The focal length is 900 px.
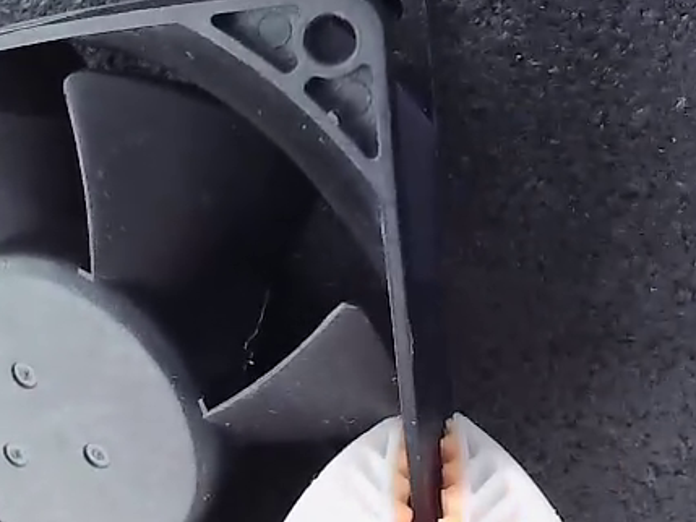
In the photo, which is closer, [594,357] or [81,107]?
[81,107]

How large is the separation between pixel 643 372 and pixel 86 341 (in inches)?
2.80

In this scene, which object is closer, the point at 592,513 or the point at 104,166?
the point at 104,166

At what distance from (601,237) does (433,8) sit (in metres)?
0.035

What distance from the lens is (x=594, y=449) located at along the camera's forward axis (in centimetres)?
11.9

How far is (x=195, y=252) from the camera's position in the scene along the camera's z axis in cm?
9.4

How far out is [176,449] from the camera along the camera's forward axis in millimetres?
91

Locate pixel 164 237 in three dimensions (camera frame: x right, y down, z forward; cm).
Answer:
(-1.9, -0.3, 9.1)

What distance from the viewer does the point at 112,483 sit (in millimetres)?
94

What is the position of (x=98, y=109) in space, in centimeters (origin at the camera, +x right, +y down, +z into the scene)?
(-2.5, -1.5, 8.4)

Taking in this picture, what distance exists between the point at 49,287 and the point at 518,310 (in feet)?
0.195

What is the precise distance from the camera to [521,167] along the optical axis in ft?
0.353

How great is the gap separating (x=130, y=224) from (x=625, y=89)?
0.194 ft

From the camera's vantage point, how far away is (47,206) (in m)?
0.092

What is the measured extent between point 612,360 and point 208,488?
0.182ft

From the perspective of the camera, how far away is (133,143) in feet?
0.283

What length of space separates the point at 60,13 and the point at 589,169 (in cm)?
7.3

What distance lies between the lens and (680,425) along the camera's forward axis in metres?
0.115

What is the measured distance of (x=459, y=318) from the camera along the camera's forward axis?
0.380ft

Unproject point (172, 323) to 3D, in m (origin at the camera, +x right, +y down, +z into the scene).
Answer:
(-0.018, 0.006, 0.091)

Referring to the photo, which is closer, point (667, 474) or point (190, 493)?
point (190, 493)
